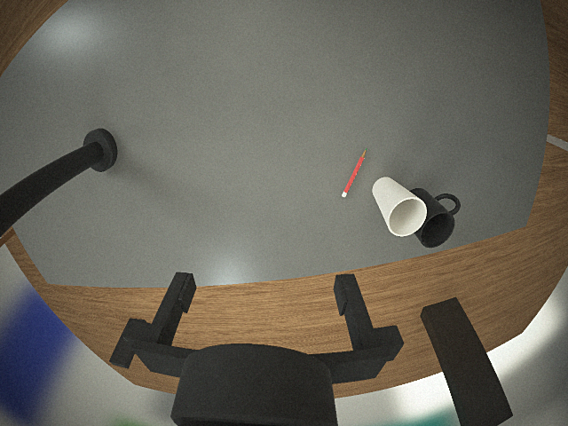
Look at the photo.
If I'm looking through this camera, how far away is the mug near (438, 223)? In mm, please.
The camera is 396 millimetres from the mug near (438, 223).
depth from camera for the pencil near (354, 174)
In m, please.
It's about 0.40 metres away.
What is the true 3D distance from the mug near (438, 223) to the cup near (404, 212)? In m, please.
0.10 metres or so.
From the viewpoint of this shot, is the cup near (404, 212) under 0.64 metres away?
Yes.
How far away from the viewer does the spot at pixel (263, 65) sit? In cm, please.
Estimated at 32 centimetres.
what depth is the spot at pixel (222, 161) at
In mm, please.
401 millimetres.
